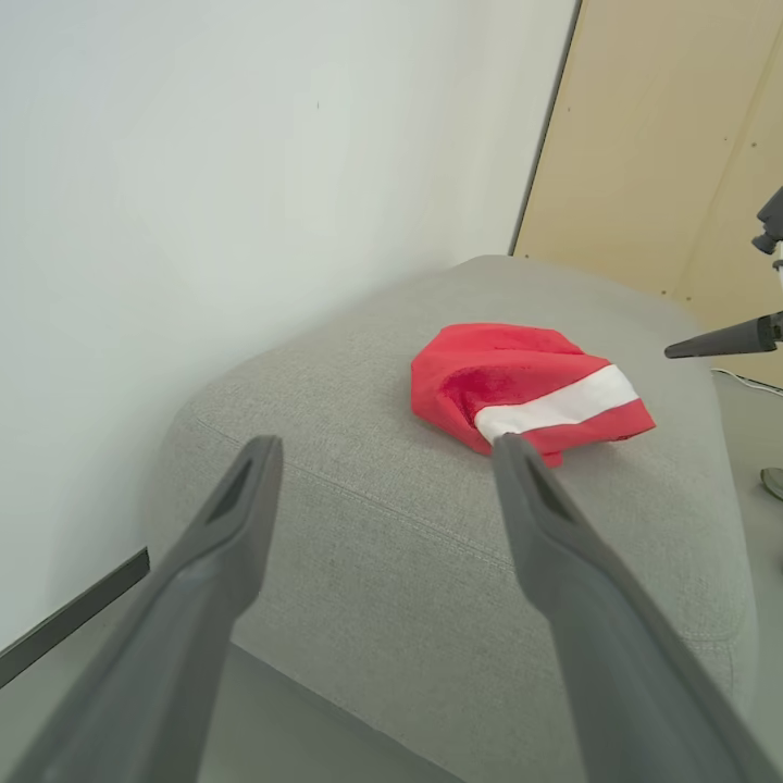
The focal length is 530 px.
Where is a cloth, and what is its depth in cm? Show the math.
Location: (507, 378)
Edges: (411, 374), (649, 414)
Apparent size = sqrt((649 - 411)^2 + (414 - 374)^2) = 241 px
Physical size ≈ 20.9 cm
Depth = focal length * physical size / apparent size = 530 * 20.9 / 241 = 46.0 cm
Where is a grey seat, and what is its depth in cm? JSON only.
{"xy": [390, 618], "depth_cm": 41.8}
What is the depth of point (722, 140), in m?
1.398
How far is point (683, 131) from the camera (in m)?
1.428
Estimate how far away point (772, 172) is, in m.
1.373
